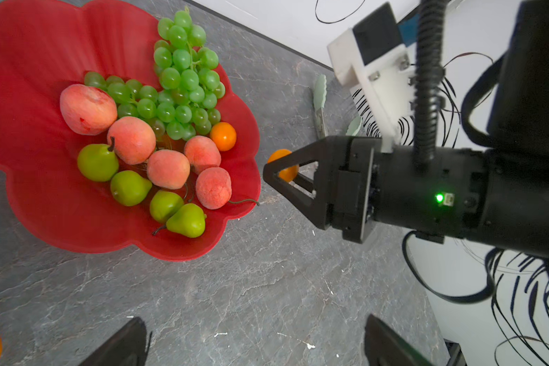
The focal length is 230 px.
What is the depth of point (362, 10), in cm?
54.0
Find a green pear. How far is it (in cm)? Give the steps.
Pixel: (185, 222)
Edges: (174, 214), (205, 225)
Size in the image = √((205 - 174)² + (225 - 214)²) = 33 px
Real size ≈ 3.0 cm
Distance from the camera = focal length · real size / size in the image = 230 · 3.0 / 33 = 20.9 cm
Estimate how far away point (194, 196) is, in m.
0.258
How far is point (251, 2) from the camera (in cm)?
45.7
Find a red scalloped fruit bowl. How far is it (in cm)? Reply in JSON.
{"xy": [50, 40], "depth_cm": 20.4}
